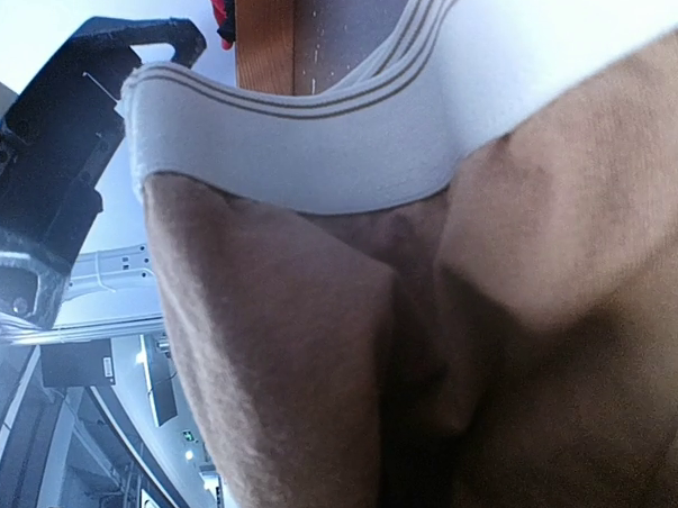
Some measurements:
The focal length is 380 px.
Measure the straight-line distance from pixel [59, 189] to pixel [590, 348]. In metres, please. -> About 0.204 m.
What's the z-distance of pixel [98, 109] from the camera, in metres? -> About 0.163 m.
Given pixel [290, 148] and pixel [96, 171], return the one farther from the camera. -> Pixel [96, 171].
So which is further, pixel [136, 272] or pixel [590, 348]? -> Pixel [136, 272].
